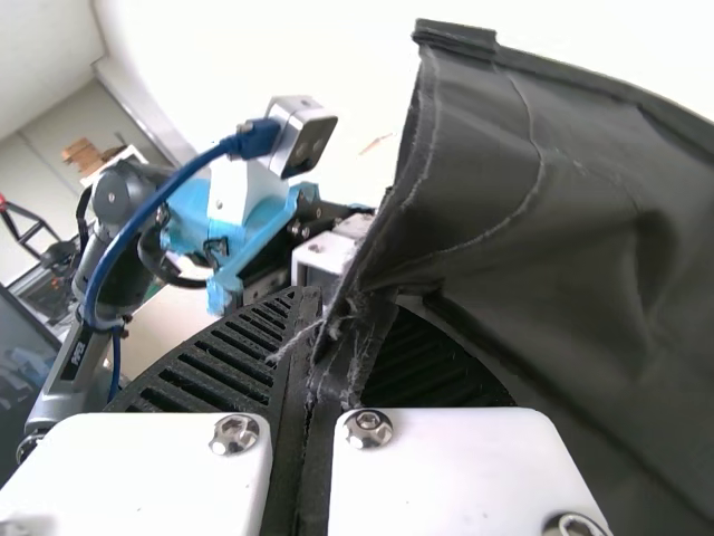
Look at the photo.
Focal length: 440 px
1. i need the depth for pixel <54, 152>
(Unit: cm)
Close to 344 cm.
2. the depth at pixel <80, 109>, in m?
Roughly 3.41 m.
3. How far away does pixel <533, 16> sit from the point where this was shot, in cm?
Close to 56 cm.
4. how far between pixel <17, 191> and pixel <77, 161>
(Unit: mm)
I'd say 529 mm.
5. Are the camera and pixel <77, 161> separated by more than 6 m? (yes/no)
No
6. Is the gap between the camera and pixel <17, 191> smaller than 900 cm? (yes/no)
Yes
